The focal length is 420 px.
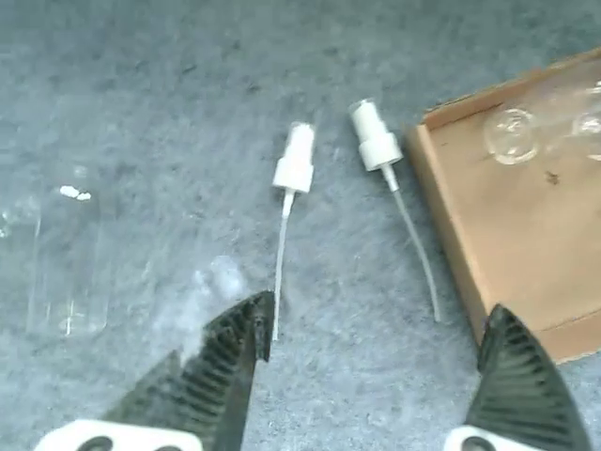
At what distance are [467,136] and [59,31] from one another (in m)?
0.27

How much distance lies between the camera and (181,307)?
275mm

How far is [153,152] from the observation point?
0.892ft

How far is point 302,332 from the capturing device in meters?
0.28

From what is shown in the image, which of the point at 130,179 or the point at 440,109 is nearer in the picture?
the point at 440,109

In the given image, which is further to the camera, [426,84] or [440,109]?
[426,84]

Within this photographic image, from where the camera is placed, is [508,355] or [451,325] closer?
[508,355]

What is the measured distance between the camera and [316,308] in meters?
0.27

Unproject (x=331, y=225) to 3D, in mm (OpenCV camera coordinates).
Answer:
(13, -1, 273)

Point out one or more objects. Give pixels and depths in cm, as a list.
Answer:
- capless bottle (56,258): 27.3 cm

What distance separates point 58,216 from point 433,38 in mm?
265

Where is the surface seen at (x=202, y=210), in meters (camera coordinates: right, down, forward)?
(-0.070, -0.010, 0.273)

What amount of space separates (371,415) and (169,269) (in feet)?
0.53

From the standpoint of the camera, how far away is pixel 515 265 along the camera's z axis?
27.2 cm

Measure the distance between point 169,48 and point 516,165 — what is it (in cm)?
23.3

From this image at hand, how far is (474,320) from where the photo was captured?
26.1 cm

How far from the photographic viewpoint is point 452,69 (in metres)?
0.27

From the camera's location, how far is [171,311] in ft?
0.90
